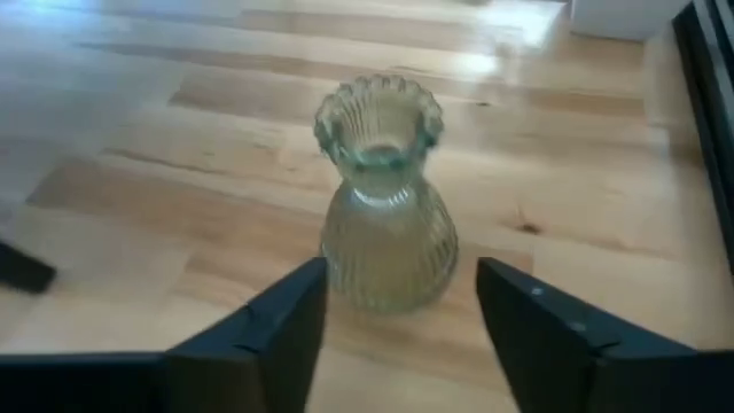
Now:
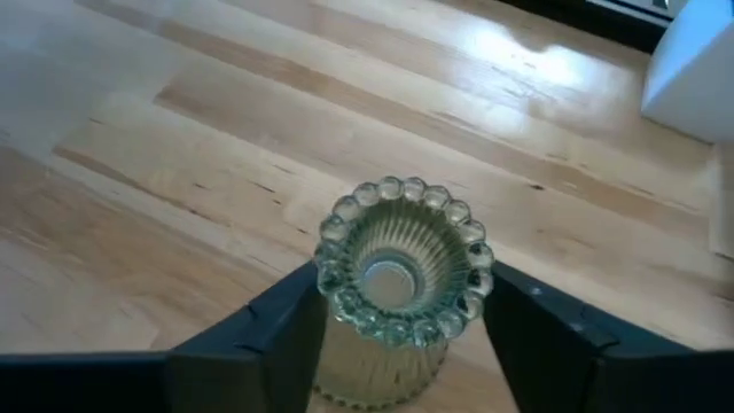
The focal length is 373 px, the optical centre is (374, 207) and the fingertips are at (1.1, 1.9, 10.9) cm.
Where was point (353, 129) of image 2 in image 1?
[325, 91]
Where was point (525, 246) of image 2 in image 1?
[479, 148]
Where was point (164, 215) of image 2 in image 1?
[185, 177]
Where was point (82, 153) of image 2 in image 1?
[120, 148]
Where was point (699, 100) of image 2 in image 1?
[611, 4]
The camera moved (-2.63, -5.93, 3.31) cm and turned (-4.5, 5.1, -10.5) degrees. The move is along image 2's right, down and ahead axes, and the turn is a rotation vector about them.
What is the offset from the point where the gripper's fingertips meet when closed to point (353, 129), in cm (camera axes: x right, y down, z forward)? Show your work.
In image 1: (325, 91)
Lens distortion: small
Corrected for the turn = (325, 91) rotated by (4.5, -5.1, 10.5) degrees = (315, 46)
Disparity in y = 46 − 129 = -83 px
Pixels from centre = 46 − 207 = -161 px
Depth = (focal length × move down − pixels from centre × move ahead) / disparity = (373 × (-5.93) − (-161) × 3.31) / (-83) = (-2211.89 − (-532.91)) / (-83) = -1678.98 / (-83) = 20.2 cm
Right of the camera = (x − centre x) × depth / focal length = (353 − 374) × 20.2 / 373 = -1.1 cm
Down from the camera = (y − centre y) × depth / focal length = (129 − 207) × 20.2 / 373 = -4.2 cm
From the fingertips = (right, down, depth) − fingertips = (-1.1, -4.2, 20.2) − (1.1, 1.9, 10.9) = (-2.2, -6.1, 9.3) cm
Between the fingers? no
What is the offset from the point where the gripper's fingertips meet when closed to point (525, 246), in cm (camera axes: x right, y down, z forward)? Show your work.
In image 1: (479, 148)
Lens distortion: small
Corrected for the turn = (479, 148) rotated by (4.5, -5.1, 10.5) degrees = (457, 136)
Disparity in y = 136 − 246 = -110 px
Pixels from centre = 136 − 207 = -71 px
Depth = (focal length × move down − pixels from centre × move ahead) / disparity = (373 × (-5.93) − (-71) × 3.31) / (-110) = (-2211.89 − (-235.01)) / (-110) = -1976.88 / (-110) = 18.0 cm
Right of the camera = (x − centre x) × depth / focal length = (525 − 374) × 18.0 / 373 = 7.3 cm
Down from the camera = (y − centre y) × depth / focal length = (246 − 207) × 18.0 / 373 = 1.9 cm
From the fingertips = (right, down, depth) − fingertips = (7.3, 1.9, 18.0) − (1.1, 1.9, 10.9) = (6.2, 0.0, 7.1) cm
Between the fingers? no
